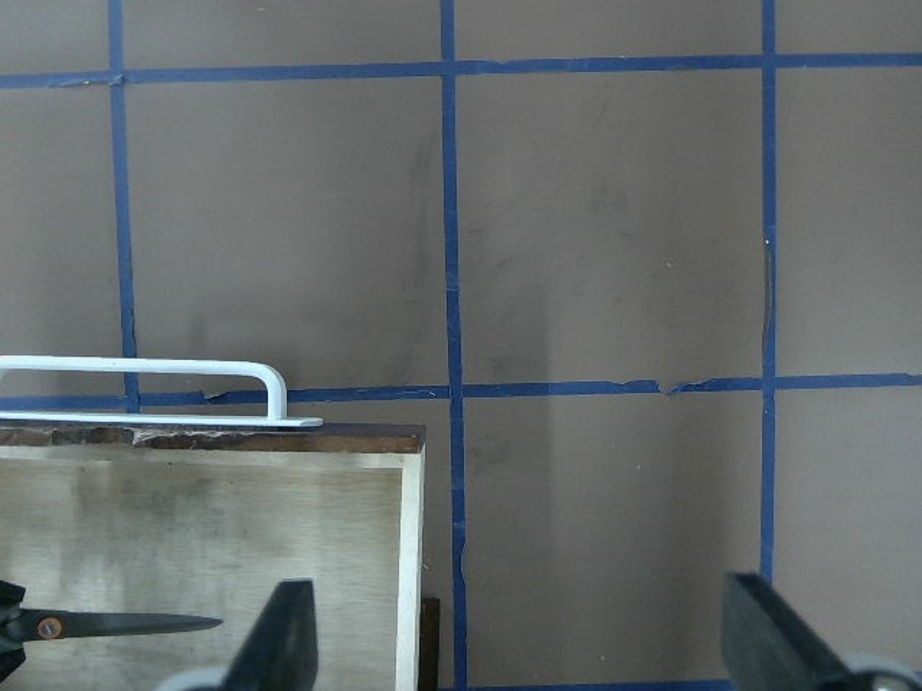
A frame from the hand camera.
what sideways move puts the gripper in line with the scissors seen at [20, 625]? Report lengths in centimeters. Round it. Left by 22 cm.
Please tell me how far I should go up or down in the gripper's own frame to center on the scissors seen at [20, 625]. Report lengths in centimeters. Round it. Down by 9 cm.
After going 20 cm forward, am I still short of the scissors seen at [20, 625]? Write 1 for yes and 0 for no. 0
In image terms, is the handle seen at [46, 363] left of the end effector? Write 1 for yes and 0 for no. 1
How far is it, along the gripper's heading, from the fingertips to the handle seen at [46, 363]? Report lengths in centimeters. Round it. 20 cm.
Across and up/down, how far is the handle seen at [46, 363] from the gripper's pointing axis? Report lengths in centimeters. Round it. Left by 23 cm, then up by 3 cm.
